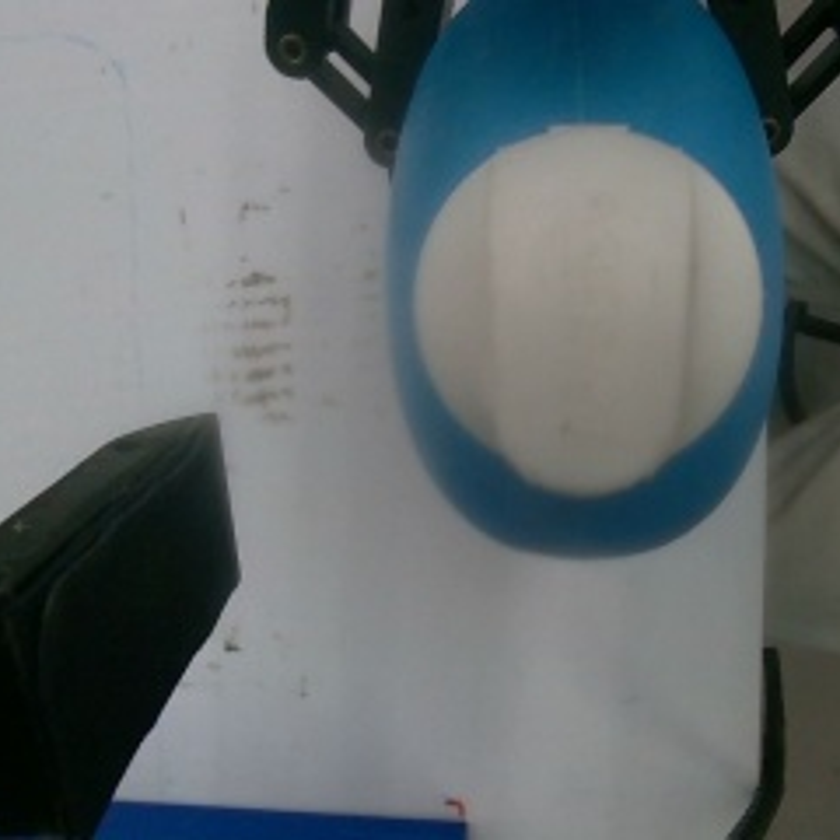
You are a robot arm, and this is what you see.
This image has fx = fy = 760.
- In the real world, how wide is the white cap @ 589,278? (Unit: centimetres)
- 3.3 cm, roughly.
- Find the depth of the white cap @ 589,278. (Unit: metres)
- Its depth is about 0.071 m.
